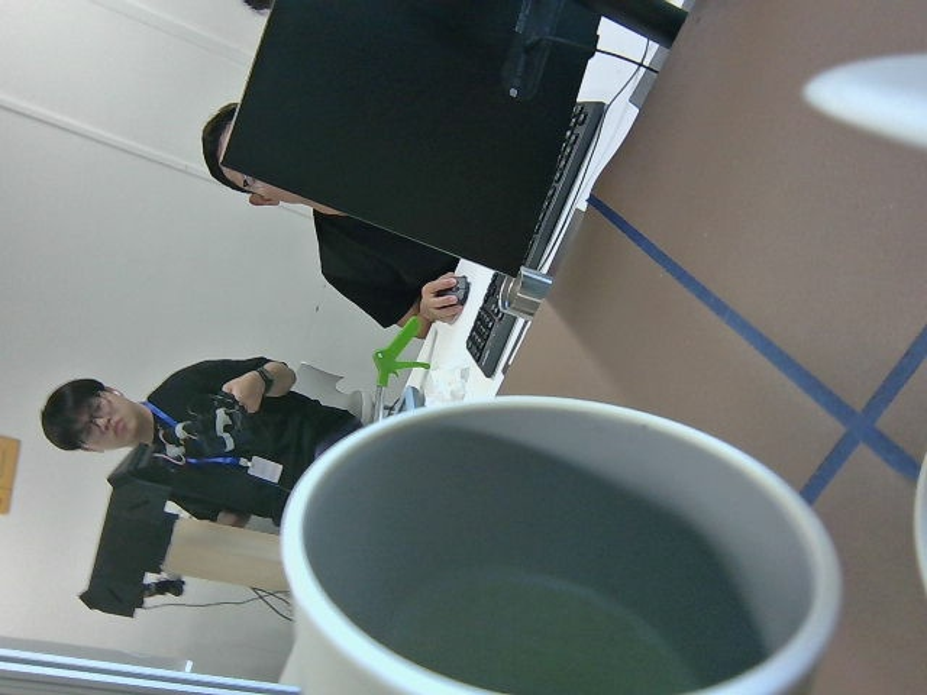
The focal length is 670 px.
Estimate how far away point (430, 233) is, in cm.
68.0
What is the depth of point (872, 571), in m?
0.299
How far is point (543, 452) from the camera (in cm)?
14.6
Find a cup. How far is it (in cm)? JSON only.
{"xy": [513, 543], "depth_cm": 14.9}
